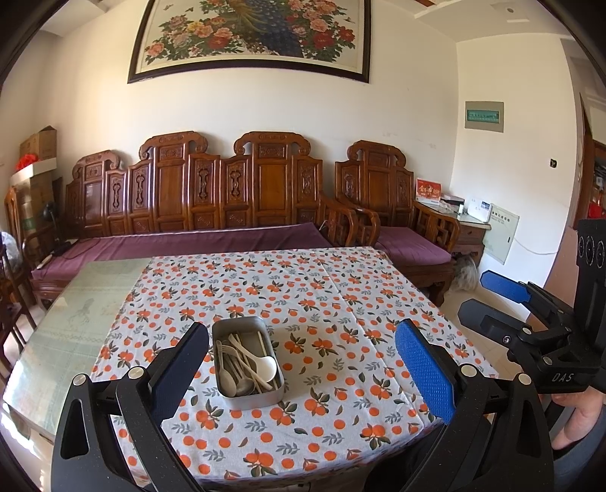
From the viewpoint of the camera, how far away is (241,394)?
38.2 centimetres

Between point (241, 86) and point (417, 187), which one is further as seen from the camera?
point (417, 187)

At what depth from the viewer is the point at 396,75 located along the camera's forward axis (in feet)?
4.514

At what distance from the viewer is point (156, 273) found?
29.27 inches

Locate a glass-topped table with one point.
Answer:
(76, 314)

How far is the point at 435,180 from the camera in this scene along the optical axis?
6.163 feet

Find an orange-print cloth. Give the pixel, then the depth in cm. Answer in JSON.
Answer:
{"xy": [322, 303], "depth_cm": 68.3}

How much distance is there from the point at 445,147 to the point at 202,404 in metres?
2.481

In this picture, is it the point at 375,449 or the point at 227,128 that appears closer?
the point at 375,449

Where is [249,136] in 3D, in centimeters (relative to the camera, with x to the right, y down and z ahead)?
(-35.8, -81.4, 138.7)

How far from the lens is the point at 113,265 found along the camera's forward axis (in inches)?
29.63

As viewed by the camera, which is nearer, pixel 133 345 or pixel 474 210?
pixel 133 345

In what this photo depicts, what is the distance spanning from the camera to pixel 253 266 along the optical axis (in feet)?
2.776

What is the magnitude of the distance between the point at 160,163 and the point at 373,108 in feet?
5.380

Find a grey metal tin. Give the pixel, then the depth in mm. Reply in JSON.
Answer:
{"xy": [246, 361], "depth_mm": 457}

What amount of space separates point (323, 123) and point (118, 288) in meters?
1.601

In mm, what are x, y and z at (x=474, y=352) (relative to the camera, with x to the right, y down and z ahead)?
(480, 268, 483)

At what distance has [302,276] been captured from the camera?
0.808 meters

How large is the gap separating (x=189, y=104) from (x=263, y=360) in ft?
5.414

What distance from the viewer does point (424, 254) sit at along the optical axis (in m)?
1.282

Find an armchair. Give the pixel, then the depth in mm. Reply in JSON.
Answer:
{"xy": [398, 227], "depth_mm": 1733}
